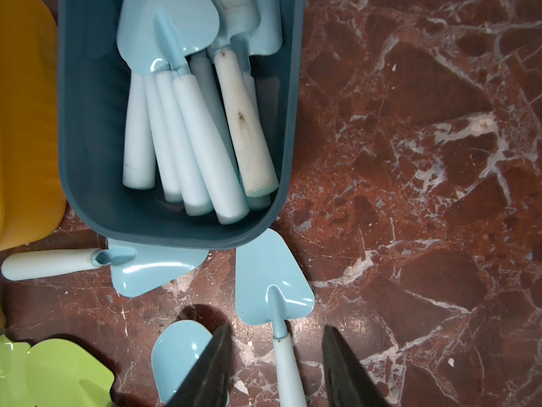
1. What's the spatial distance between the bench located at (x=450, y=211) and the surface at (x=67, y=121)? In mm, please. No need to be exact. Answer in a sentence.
The distance separating the bench located at (x=450, y=211) and the surface at (x=67, y=121) is roughly 312 mm.
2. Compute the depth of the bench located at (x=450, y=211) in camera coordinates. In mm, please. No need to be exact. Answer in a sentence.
The depth of the bench located at (x=450, y=211) is 199 mm.
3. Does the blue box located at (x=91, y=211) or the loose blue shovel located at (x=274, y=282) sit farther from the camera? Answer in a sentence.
Of the two, the blue box located at (x=91, y=211) and the loose blue shovel located at (x=274, y=282), the farther is the loose blue shovel.
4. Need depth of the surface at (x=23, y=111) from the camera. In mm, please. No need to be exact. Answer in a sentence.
The surface at (x=23, y=111) sits 193 mm from the camera.
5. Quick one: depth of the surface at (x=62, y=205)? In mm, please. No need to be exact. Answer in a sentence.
From where the picture was taken, the surface at (x=62, y=205) is about 233 mm away.
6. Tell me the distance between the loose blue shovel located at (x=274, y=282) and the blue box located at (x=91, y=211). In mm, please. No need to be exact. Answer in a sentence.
Between the loose blue shovel located at (x=274, y=282) and the blue box located at (x=91, y=211), the distance is 155 mm.
